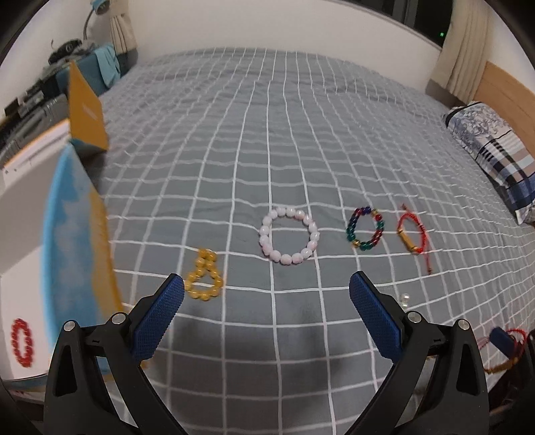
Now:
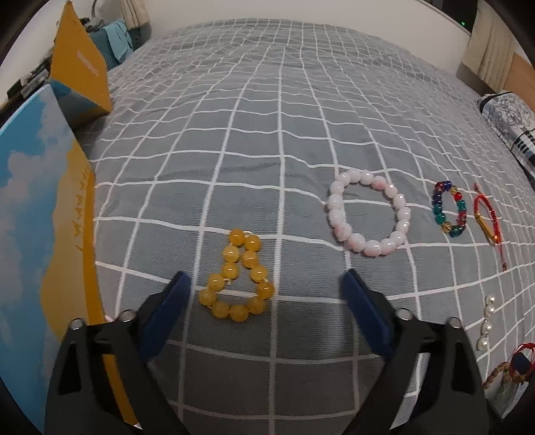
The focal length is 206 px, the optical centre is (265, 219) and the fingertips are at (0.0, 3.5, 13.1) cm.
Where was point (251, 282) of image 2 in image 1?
[211, 278]
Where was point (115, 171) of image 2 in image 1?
[121, 207]
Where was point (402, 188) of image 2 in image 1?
[319, 217]
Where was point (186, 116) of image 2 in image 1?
[170, 164]
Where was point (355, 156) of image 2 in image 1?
[287, 195]
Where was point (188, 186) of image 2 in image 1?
[174, 222]
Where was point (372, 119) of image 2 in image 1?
[311, 159]
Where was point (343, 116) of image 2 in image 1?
[286, 160]
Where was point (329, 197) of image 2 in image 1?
[261, 227]
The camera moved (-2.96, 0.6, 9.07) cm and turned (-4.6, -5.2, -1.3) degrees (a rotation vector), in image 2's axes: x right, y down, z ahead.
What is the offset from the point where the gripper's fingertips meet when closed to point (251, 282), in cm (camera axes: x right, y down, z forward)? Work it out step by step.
Same point in image 1: (211, 278)
Lens distortion: small
Without the rotation = (211, 278) rotated by (4.6, 5.2, 1.3) degrees = (230, 259)
Parallax in y = 259 - 282 = -23 px
Pixels from centre = 259 - 219 = 40 px
Depth = (focal length * move down - pixels from centre * move ahead) / parallax = (206 * 0.6 - 40 * 9.07) / (-23) = (123.6 - 362.8) / (-23) = -239.2 / (-23) = 10.4 cm
Right of the camera = (x - centre x) * depth / focal length = (251 - 265) * 10.4 / 206 = -0.7 cm
Down from the camera = (y - centre y) * depth / focal length = (282 - 219) * 10.4 / 206 = 3.2 cm
From the fingertips = (right, down, depth) - fingertips = (-0.7, 3.2, 10.4) - (0.0, 3.5, 13.1) = (-0.7, -0.3, -2.7) cm
Would the fingertips close on that exact spot? yes
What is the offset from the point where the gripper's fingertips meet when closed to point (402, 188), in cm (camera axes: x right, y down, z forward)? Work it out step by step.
Same point in image 1: (319, 217)
Lens distortion: too large to triangulate
Depth by eye ~ 14.9 cm
Right of the camera ~ 11.8 cm
Down from the camera ~ -2.7 cm
From the fingertips = (right, down, depth) - fingertips = (11.8, -2.7, 14.9) - (0.0, 3.5, 13.1) = (11.8, -6.2, 1.8) cm
Would the fingertips close on that exact spot? no
